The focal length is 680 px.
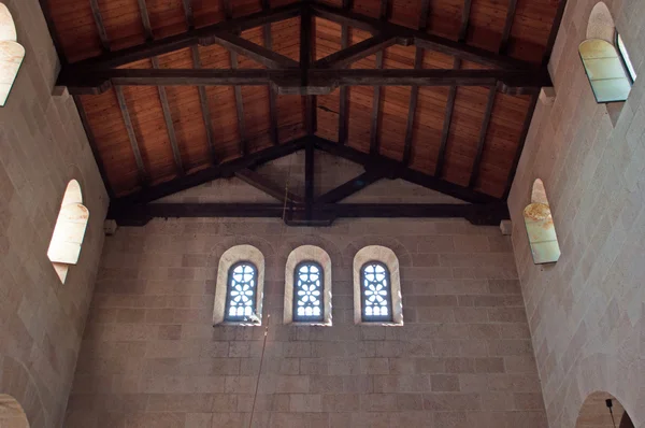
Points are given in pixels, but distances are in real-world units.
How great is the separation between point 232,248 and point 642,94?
6.34m

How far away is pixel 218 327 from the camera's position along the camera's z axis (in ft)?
31.9

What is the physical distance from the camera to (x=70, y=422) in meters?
8.87

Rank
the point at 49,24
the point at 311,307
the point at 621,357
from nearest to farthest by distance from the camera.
the point at 621,357 < the point at 49,24 < the point at 311,307

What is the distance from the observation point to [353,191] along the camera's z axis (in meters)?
11.3

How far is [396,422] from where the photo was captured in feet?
29.2

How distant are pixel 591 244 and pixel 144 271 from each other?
6.31 meters

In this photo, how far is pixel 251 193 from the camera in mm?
11266

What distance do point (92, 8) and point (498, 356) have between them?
7032 mm

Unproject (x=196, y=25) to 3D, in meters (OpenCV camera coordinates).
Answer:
(-1.75, -2.62, 9.45)

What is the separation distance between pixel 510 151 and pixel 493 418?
3899 millimetres

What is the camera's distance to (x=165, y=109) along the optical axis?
10.1m

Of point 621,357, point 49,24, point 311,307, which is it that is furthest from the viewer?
point 311,307

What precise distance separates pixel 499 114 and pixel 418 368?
381cm

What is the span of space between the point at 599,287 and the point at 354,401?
355 cm

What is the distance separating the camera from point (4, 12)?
291 inches

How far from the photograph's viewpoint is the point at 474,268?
10.3 meters

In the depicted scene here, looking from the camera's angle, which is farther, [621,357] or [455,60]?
[455,60]

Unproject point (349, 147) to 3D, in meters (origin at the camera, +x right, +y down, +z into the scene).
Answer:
(0.47, -1.14, 11.73)

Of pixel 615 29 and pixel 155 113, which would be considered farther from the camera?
pixel 155 113

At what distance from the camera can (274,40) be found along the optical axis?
10297mm

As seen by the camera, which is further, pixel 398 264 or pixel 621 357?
pixel 398 264

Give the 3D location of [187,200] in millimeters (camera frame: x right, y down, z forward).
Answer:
(-2211, -220, 11164)
